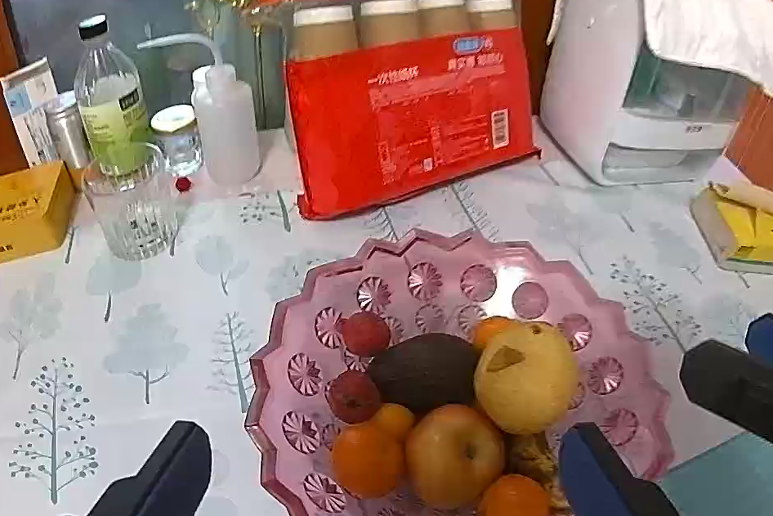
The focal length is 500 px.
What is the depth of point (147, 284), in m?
0.43
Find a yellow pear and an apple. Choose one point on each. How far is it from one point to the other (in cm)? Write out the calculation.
Yellow pear: at (525, 387), depth: about 28.6 cm
Apple: at (453, 454), depth: about 28.4 cm
Offset across the image: about 5.8 cm
Depth offset = 28.6 - 28.4 = 0.2 cm
Straight-line distance = sqrt(offset across the image^2 + depth offset^2) = sqrt(5.8^2 + 0.2^2) = 5.8 cm
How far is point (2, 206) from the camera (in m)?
0.43
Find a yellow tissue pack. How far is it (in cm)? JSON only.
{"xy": [744, 232], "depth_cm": 45.8}
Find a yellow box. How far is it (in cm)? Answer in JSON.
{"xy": [2, 218], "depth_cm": 41.5}
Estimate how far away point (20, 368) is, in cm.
36.0
